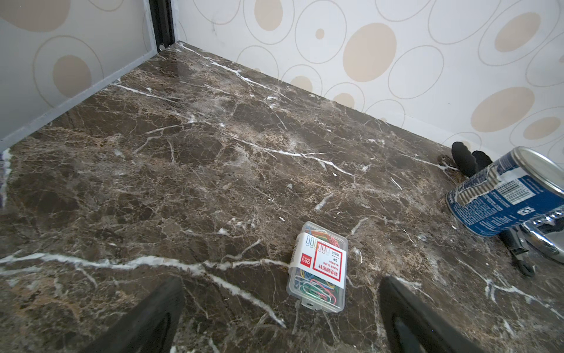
What's the distance to the case from the camera position? No need to be exact. Reply in plain English.
=> Relative to the camera, the case sits at a depth of 19 centimeters.
Left or right: where is the case relative to the jaws? Reply in plain English.
=> With the gripper as reference, the case sits to the right.
